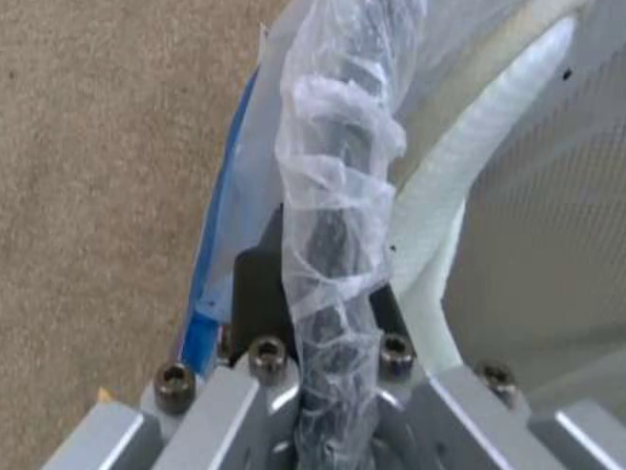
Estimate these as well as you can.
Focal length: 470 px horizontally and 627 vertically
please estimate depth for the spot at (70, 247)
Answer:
Depth: 29.9cm.
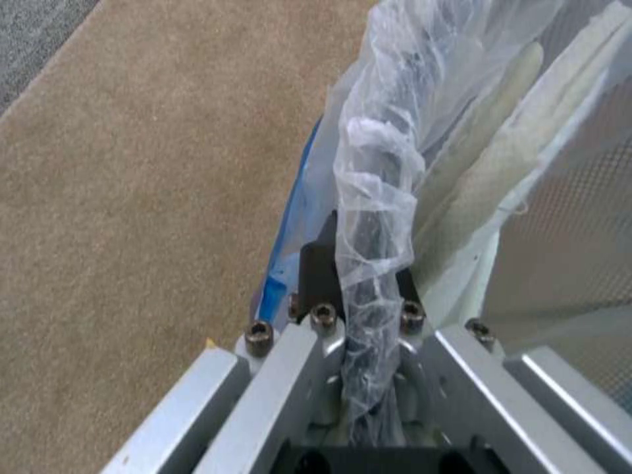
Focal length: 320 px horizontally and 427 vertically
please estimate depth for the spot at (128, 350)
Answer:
Depth: 33.0cm.
